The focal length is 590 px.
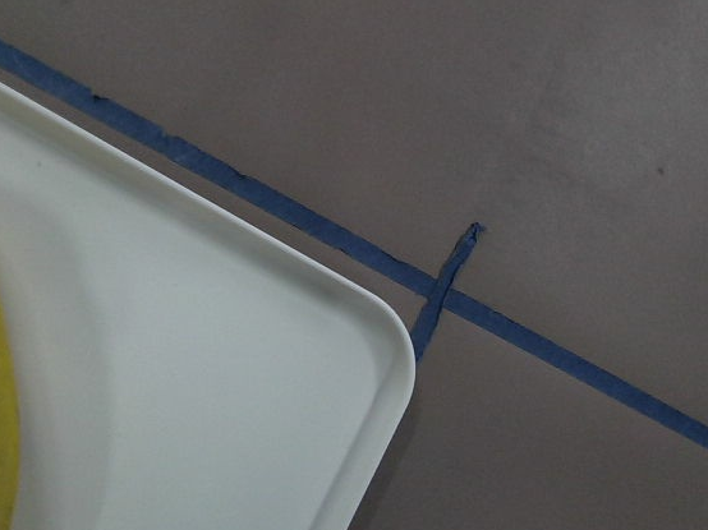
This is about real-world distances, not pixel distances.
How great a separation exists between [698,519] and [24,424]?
301mm

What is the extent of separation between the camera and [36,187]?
0.23m

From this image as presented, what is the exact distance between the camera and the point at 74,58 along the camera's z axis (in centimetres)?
24.0

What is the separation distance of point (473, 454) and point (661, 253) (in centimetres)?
13.7

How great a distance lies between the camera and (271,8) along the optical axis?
261 mm

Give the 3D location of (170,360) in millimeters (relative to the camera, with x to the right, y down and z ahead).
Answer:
(-72, 38, 234)

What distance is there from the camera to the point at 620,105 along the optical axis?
0.970 ft

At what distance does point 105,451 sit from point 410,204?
0.16 meters

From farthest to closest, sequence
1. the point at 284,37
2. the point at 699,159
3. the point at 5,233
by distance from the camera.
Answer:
the point at 699,159 > the point at 284,37 > the point at 5,233

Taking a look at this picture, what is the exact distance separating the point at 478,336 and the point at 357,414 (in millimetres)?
65

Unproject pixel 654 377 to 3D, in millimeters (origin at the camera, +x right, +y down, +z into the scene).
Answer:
(145, 54, 284)

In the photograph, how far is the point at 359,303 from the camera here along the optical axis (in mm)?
248

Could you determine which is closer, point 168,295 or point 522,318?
point 168,295

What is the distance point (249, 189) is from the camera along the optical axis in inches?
9.86

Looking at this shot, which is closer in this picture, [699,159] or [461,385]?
[461,385]

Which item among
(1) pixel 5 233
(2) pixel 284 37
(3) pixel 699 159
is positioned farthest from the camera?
(3) pixel 699 159

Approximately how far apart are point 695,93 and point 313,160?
0.20 meters

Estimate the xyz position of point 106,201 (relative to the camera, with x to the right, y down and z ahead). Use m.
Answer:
(-0.097, -0.025, 0.236)

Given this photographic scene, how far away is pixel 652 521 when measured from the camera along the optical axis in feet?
0.90

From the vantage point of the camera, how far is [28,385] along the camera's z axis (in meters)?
0.22

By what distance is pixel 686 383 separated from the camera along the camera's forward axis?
287 millimetres

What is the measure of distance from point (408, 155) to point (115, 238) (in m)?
0.13

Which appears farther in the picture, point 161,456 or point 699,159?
point 699,159
